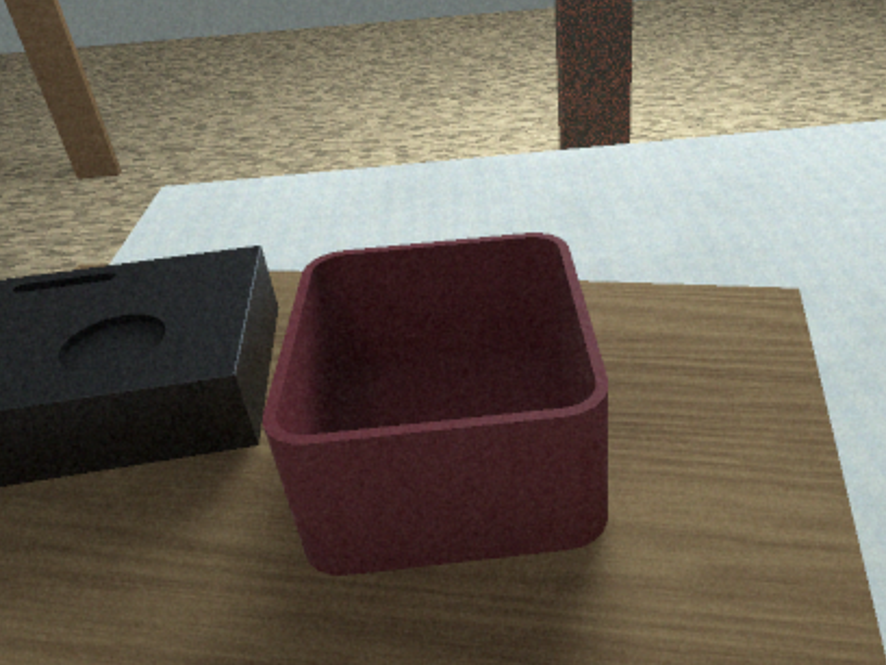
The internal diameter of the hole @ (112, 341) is 43 mm.
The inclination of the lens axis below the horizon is 34 degrees.
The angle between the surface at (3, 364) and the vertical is 89 degrees.
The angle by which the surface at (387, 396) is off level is 0 degrees.
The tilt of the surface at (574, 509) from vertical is 0 degrees.
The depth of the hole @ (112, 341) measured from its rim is 4 mm.
